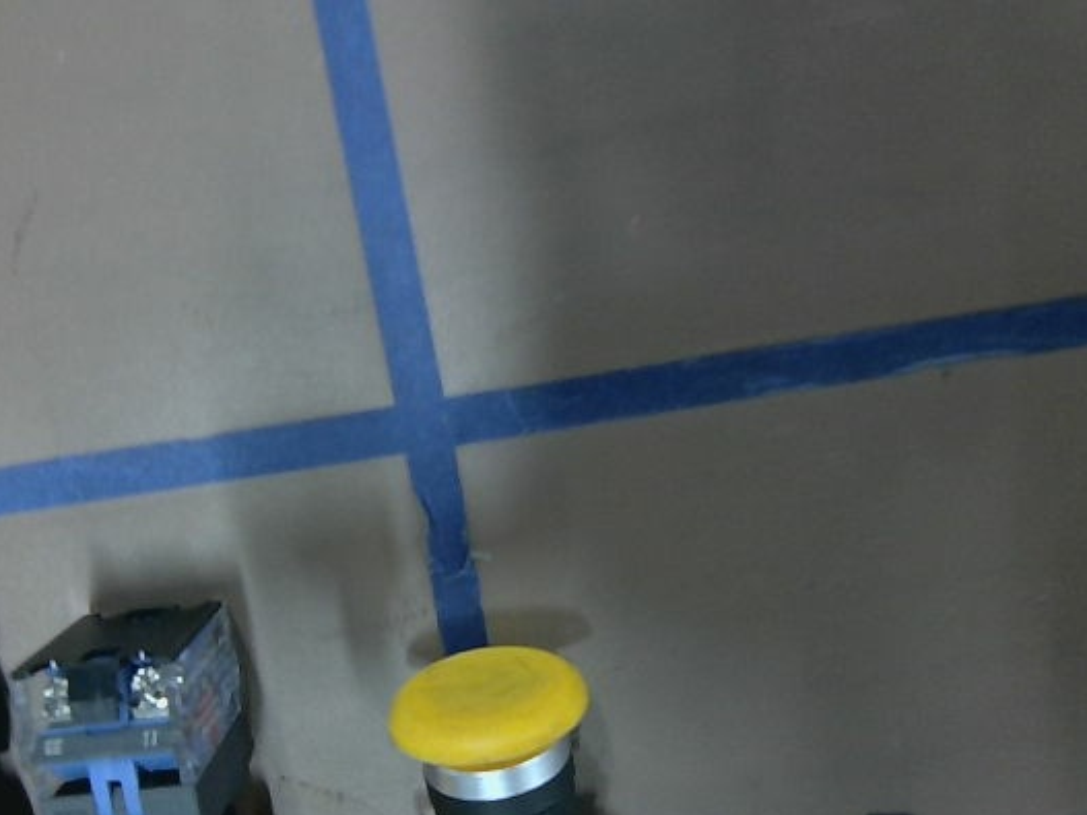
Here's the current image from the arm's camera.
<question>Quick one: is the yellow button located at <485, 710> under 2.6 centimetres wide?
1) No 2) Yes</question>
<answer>1</answer>
